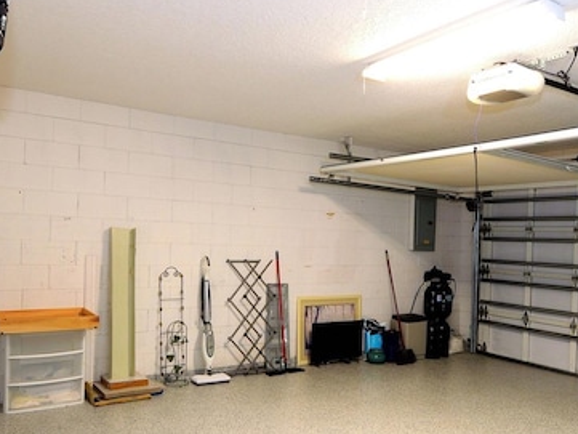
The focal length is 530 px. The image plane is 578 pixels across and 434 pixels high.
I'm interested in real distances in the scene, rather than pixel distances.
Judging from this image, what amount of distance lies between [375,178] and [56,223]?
3.79 m

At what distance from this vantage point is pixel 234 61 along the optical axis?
153 inches

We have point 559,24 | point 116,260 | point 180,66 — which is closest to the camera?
point 559,24

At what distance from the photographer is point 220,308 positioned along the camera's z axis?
18.9 feet

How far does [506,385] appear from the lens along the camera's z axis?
18.4 ft

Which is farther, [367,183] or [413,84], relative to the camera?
[367,183]

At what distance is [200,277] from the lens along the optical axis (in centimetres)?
569

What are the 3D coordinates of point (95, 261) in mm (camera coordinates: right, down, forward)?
(-1838, 437, 5091)

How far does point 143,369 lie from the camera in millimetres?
5276

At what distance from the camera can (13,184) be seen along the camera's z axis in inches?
189

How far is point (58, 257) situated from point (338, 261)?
3.27 meters

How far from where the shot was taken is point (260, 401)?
4778mm

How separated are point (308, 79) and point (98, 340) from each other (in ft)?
10.2

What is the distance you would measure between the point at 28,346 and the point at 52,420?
69cm

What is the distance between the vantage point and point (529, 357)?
264 inches

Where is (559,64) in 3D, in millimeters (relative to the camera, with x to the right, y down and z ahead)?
(1856, -1036, 3609)

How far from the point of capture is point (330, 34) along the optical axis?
3305 millimetres

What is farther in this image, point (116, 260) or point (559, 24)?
point (116, 260)

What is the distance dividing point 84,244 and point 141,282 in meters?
0.66

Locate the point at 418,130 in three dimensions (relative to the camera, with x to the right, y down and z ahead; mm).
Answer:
(1440, -946, 5850)

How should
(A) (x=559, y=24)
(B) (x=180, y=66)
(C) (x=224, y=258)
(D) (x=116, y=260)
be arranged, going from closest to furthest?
(A) (x=559, y=24) < (B) (x=180, y=66) < (D) (x=116, y=260) < (C) (x=224, y=258)

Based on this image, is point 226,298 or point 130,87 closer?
point 130,87

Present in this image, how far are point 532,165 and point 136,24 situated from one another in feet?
12.0
